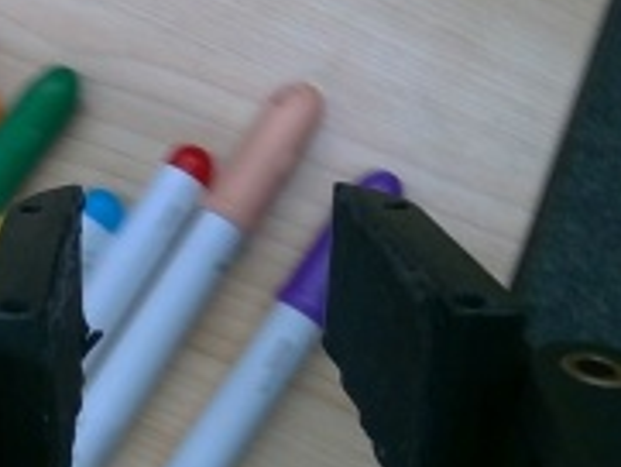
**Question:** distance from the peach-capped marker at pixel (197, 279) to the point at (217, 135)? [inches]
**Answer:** 1.9

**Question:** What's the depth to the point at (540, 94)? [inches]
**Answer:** 9.6

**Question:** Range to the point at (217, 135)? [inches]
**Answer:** 8.8

